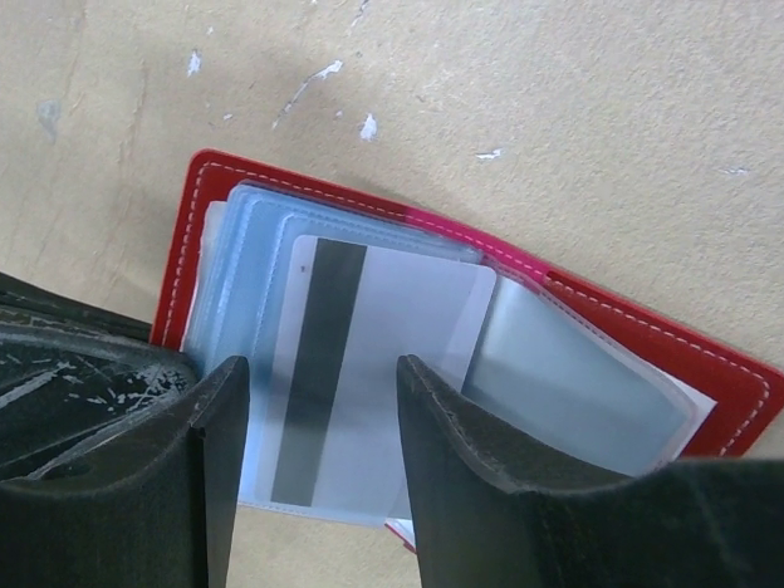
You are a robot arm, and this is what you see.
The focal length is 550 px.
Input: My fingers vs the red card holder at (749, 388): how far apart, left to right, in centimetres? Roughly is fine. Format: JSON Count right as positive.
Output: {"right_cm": 10}
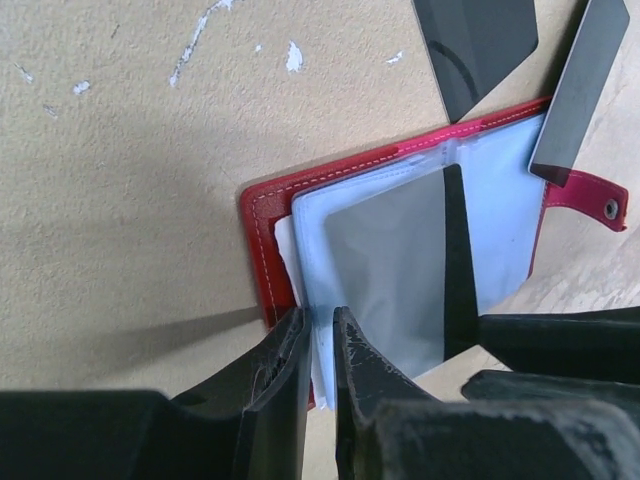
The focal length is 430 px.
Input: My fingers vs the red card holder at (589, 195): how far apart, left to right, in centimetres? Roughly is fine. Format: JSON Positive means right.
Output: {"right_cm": 13}
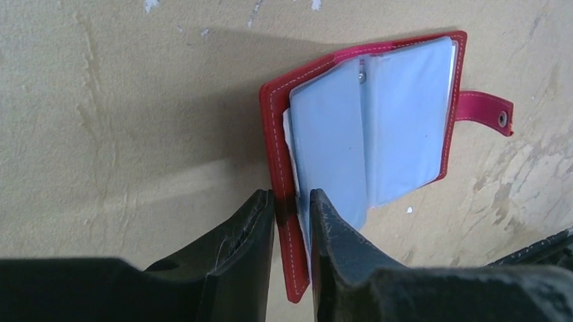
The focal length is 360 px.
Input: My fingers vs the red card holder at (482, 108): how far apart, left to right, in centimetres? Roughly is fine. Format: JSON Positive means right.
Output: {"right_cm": 12}
